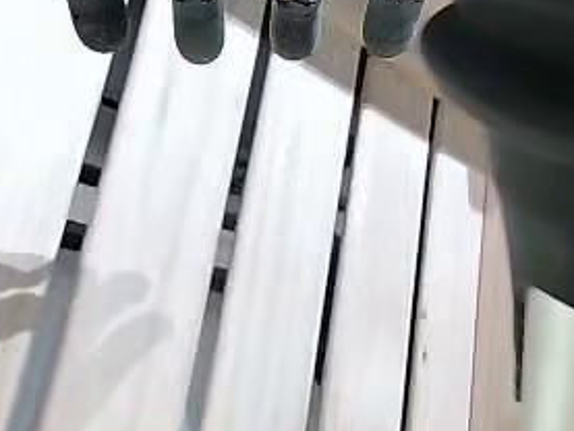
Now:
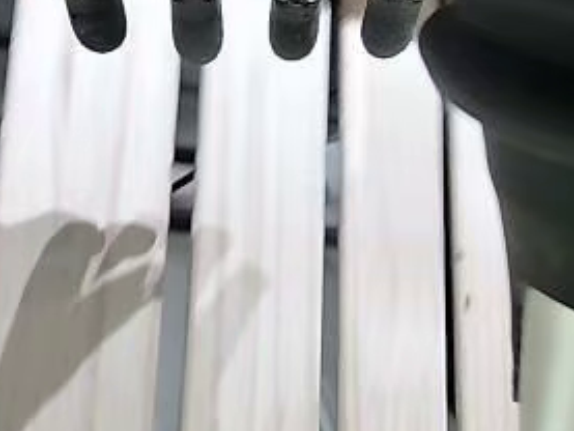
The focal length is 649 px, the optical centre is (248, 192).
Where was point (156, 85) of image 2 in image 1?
[224, 132]
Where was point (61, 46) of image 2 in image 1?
[162, 88]
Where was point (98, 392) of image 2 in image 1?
[146, 372]
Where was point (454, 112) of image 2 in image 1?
[436, 196]
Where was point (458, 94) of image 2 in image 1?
on the gripper
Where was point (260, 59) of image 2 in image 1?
[301, 125]
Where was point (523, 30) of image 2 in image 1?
on the gripper
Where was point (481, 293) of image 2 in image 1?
[438, 348]
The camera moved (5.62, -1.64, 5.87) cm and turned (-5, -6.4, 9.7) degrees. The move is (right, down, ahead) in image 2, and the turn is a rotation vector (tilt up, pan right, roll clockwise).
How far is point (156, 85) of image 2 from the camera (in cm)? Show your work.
Match in image 1: (224, 132)
Lens distortion: small
With the camera's turn undone = (224, 132) rotated by (5, 6.4, -9.7) degrees = (282, 73)
Shift in x = 282 - 156 = 126 px
Pixels from centre = 282 - 248 = 34 px
Depth = (focal length * move right - pixels from centre * move ahead) / shift = (649 * 5.62 - 34 * 5.87) / 126 = (3647.38 - 199.58) / 126 = 3447.8 / 126 = 27.4 cm
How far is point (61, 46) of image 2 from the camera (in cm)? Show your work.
Match in image 1: (162, 88)
Lens distortion: small
With the camera's turn undone = (162, 88) rotated by (5, 6.4, -9.7) degrees = (213, 41)
Shift in x = 213 - 61 = 152 px
Pixels from centre = 213 - 248 = -35 px
Depth = (focal length * move right - pixels from centre * move ahead) / shift = (649 * 5.62 - (-35) * 5.87) / 152 = (3647.38 - (-205.45)) / 152 = 3852.83 / 152 = 25.3 cm
